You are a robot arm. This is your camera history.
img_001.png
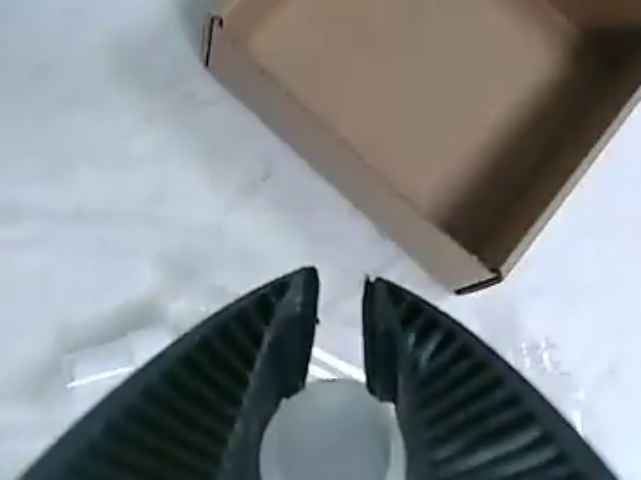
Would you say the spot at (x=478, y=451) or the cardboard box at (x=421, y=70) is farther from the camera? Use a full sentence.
Ranking the spot at (x=478, y=451) and the cardboard box at (x=421, y=70) by depth, the farther comes out as the cardboard box at (x=421, y=70).

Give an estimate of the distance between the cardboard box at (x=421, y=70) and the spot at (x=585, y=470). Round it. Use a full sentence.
In the real scene, the cardboard box at (x=421, y=70) and the spot at (x=585, y=470) are separated by 0.30 m, point to point.

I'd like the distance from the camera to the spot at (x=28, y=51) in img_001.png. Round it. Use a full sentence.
The camera is separated from the spot at (x=28, y=51) in img_001.png by 0.34 m.

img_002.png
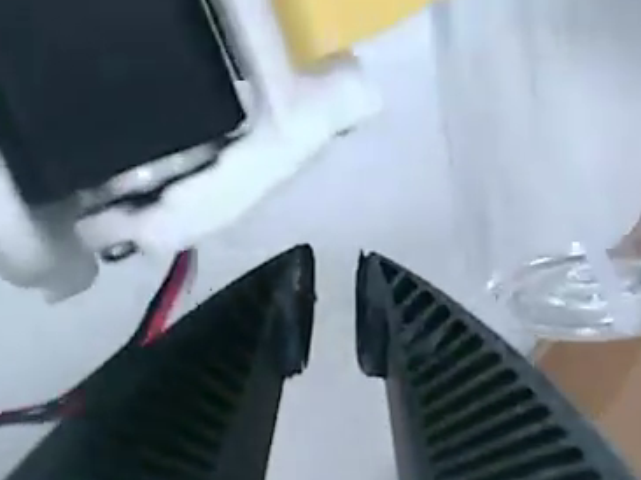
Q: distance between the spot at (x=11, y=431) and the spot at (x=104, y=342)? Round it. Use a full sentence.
The distance of the spot at (x=11, y=431) from the spot at (x=104, y=342) is about 0.06 m.

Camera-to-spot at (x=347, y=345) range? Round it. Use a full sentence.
From the viewpoint of this photo, the spot at (x=347, y=345) is 0.36 m away.

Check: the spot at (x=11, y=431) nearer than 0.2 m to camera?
No

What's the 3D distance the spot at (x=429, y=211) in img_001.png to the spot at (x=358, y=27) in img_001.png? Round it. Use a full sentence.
The distance separating the spot at (x=429, y=211) in img_001.png and the spot at (x=358, y=27) in img_001.png is roughly 0.09 m.

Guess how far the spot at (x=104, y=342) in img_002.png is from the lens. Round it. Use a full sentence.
From the lens, the spot at (x=104, y=342) in img_002.png is about 0.42 m away.

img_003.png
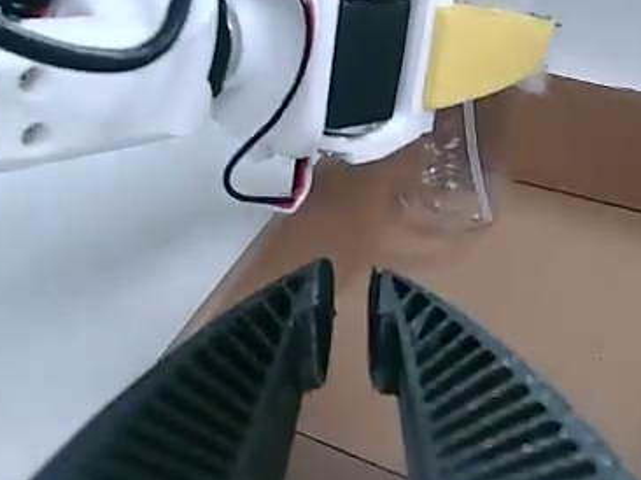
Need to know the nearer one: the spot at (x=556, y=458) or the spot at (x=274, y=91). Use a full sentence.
In this photo, of the spot at (x=556, y=458) and the spot at (x=274, y=91), the one closer to the camera is the spot at (x=556, y=458).

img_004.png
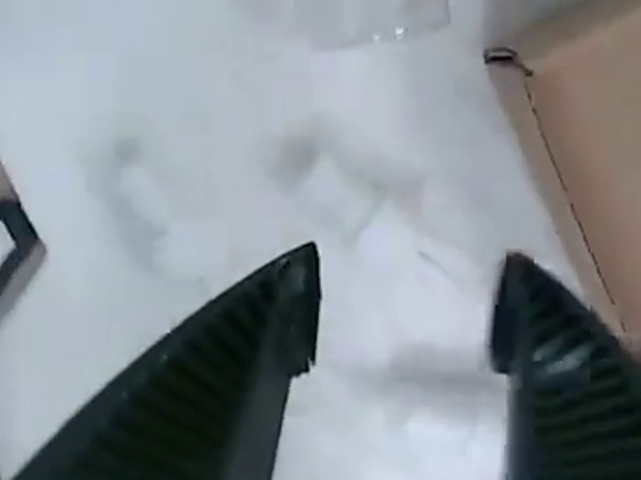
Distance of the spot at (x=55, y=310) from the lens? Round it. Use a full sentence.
The distance from the camera to the spot at (x=55, y=310) comes out to 0.28 m.

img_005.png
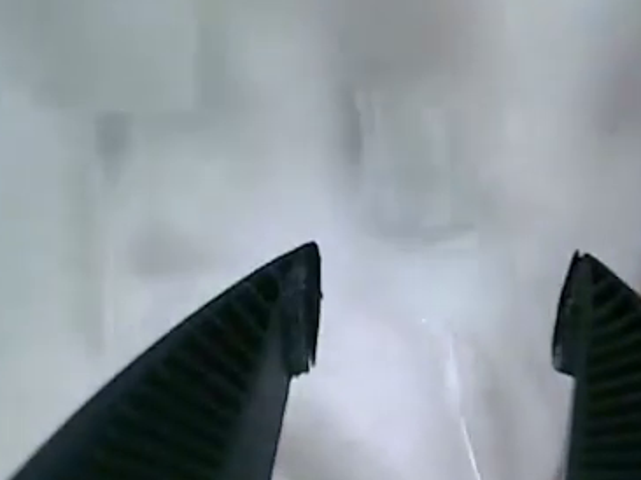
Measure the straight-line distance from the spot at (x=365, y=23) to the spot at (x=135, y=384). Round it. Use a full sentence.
Going straight from the spot at (x=365, y=23) to the spot at (x=135, y=384) covers 0.08 m.

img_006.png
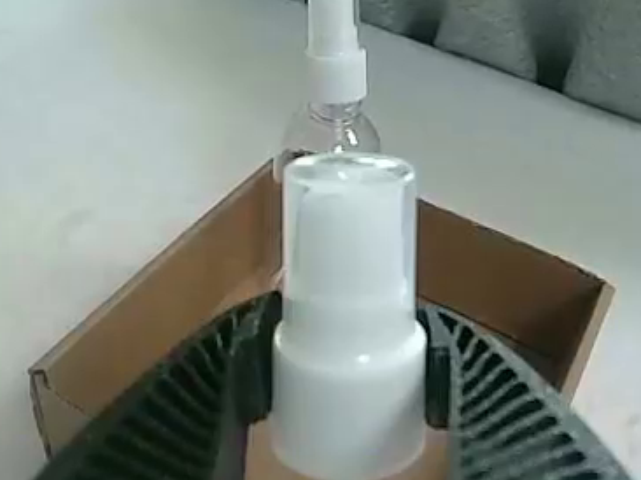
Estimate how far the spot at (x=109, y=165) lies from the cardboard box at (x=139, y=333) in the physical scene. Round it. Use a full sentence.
Taking depth into account, the cardboard box at (x=139, y=333) and the spot at (x=109, y=165) are 0.13 m apart.

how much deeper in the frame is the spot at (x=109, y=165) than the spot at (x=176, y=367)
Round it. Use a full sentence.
From the viewpoint, the spot at (x=109, y=165) is farther than the spot at (x=176, y=367) by approximately 0.30 m.

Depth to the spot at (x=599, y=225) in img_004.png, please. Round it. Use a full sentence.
The distance between the lens and the spot at (x=599, y=225) in img_004.png is 0.26 m.

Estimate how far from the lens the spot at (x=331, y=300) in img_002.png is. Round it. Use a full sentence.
The camera is separated from the spot at (x=331, y=300) in img_002.png by 0.40 m.

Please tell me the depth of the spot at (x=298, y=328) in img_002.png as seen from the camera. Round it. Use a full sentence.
The range from the camera to the spot at (x=298, y=328) in img_002.png is 0.13 m.

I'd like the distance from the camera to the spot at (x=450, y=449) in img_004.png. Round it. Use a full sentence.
The camera is separated from the spot at (x=450, y=449) in img_004.png by 0.28 m.

